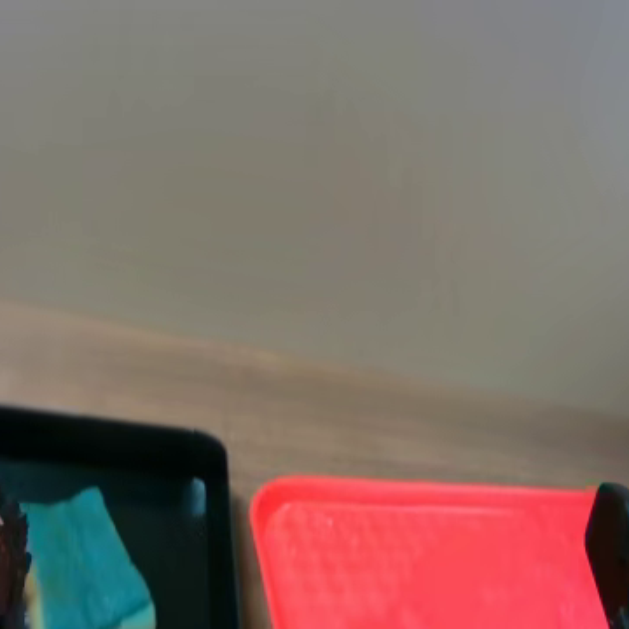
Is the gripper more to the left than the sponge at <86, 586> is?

No

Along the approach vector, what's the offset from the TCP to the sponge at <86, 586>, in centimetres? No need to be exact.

About 12 centimetres

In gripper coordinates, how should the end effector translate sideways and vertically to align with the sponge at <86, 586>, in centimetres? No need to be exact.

Left: 11 centimetres, down: 17 centimetres

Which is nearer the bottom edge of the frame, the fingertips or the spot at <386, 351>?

The fingertips

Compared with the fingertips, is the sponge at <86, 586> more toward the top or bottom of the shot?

Bottom

